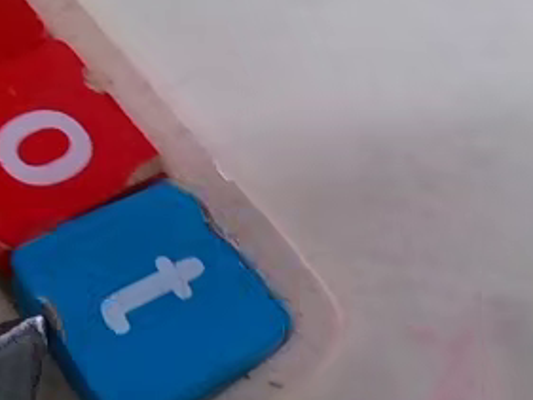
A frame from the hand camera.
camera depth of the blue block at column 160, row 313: 0.105 m
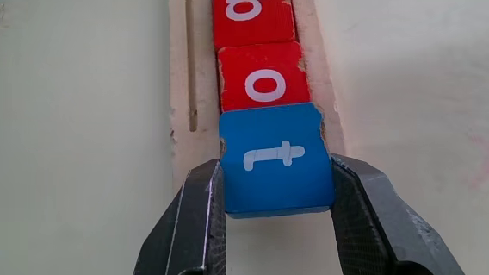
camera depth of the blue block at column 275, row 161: 0.094 m
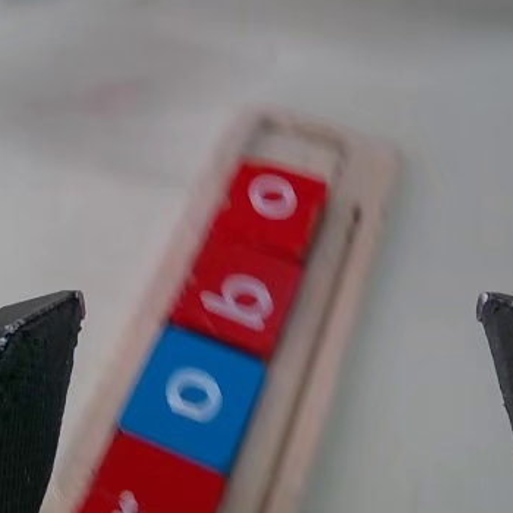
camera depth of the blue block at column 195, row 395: 0.151 m
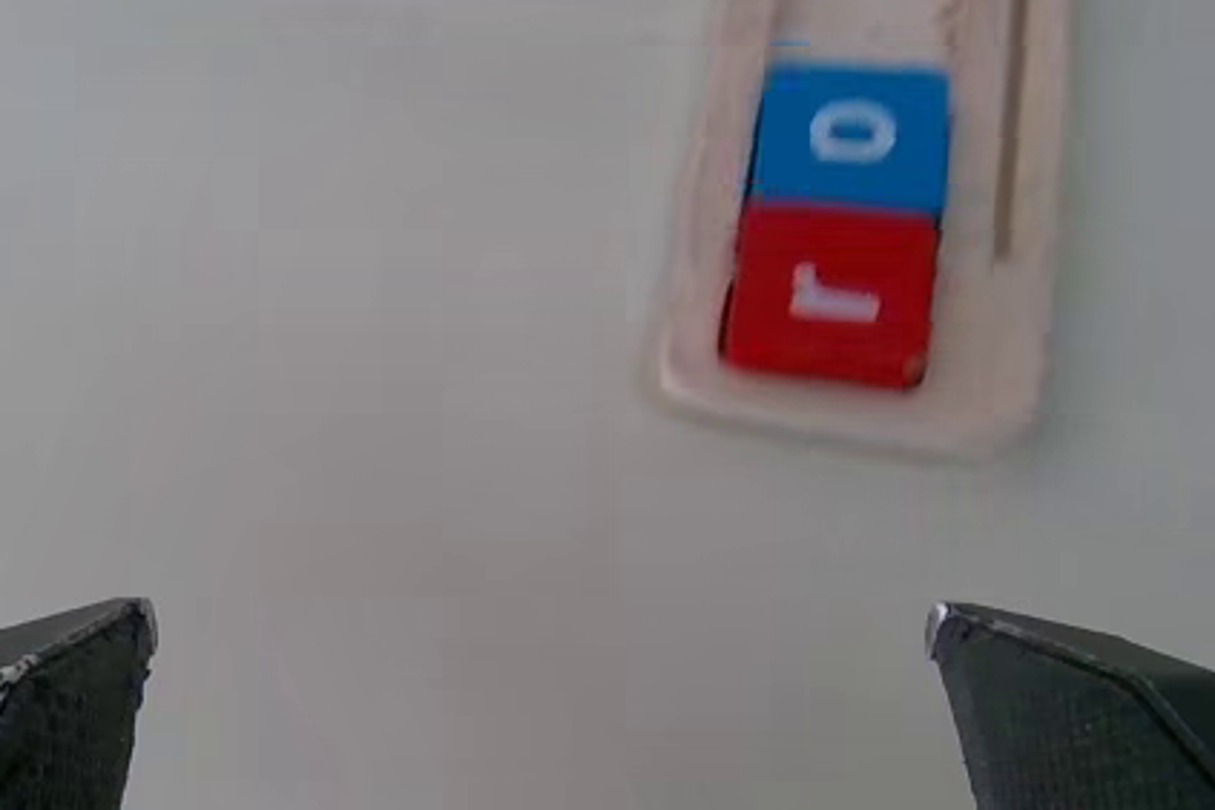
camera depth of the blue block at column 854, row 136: 0.193 m
